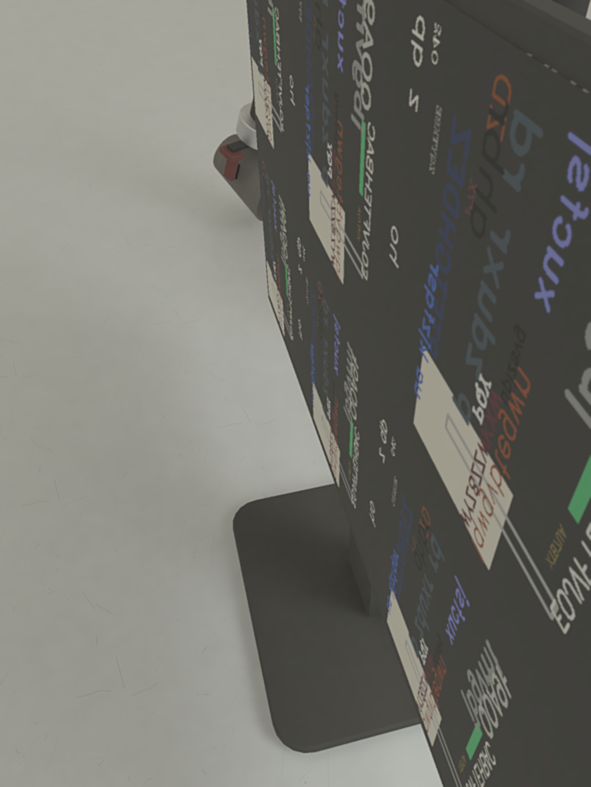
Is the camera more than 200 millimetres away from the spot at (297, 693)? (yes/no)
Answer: Yes.
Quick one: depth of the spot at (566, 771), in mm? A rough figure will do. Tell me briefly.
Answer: Somewhere near 204 millimetres.
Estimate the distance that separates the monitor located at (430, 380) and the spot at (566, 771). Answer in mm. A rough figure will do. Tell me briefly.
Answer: Close to 137 millimetres.
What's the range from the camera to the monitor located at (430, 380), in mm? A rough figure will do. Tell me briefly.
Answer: Roughly 258 millimetres from the viewpoint.
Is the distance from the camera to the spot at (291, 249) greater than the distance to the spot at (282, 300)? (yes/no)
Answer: No.
